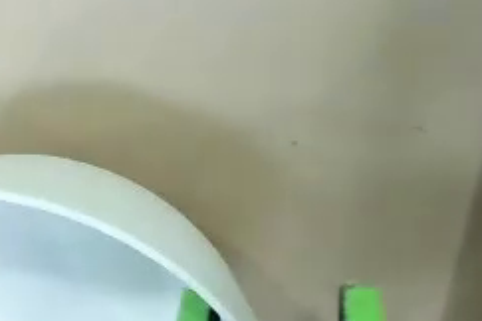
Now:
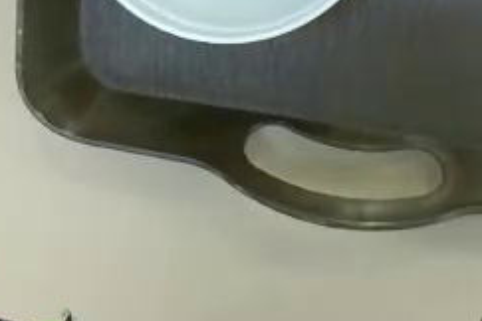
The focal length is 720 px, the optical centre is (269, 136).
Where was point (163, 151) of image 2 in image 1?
out of view
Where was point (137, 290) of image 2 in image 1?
out of view
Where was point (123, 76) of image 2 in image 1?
out of view
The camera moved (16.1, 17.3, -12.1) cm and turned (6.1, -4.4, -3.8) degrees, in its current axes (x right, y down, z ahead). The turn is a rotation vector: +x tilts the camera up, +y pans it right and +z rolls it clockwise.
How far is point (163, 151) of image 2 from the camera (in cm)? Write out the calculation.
In image 1: out of view, so can't triangulate
Depth ≈ 29.9 cm
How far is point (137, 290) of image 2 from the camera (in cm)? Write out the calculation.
In image 1: out of view, so can't triangulate
Depth ≈ 35.3 cm
